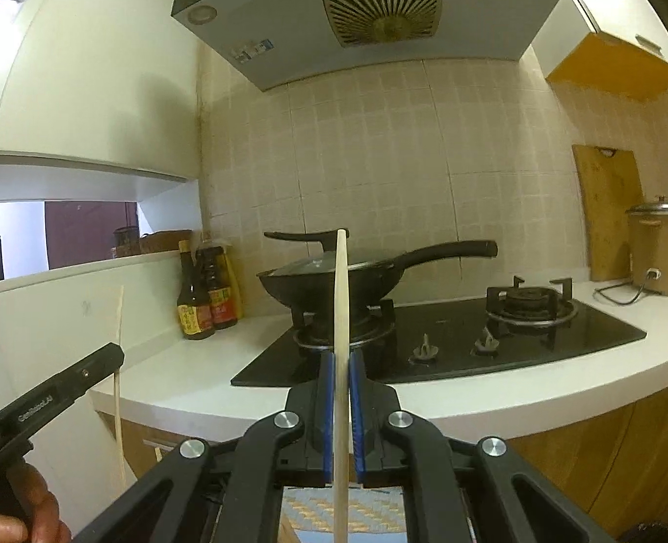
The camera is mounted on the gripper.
From the viewpoint of this shot, is the point at (171, 400) under 24 centimeters away? Answer in JSON. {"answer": false}
Please tell me the depth of the point at (532, 243) as seen from the camera. Answer in centimetres. Answer in JSON. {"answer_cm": 77.9}
So which is further, the point seen at (341, 288) or the black gas hob seen at (467, 347)? Answer in JSON. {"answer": "black gas hob"}
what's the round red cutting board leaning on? it's rectangular and wooden brown, leaning on the tiled wall
please estimate depth for the point at (395, 85)
Answer in centimetres. Answer in JSON. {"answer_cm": 80.8}
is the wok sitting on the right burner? no, it's on the left burner.
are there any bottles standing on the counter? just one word yes
